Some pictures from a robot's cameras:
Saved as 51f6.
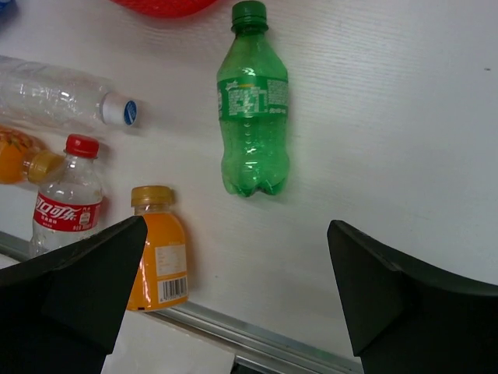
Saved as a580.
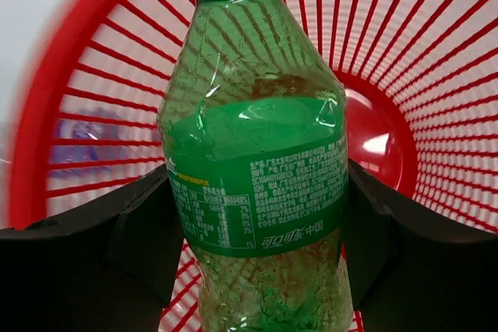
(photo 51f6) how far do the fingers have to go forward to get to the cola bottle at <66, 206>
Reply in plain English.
About 99 millimetres.

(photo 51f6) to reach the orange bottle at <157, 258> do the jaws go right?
No

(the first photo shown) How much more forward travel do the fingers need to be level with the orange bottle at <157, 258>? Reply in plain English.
About 47 millimetres.

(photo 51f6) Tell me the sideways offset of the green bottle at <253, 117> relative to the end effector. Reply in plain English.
Approximately 9 millimetres right.

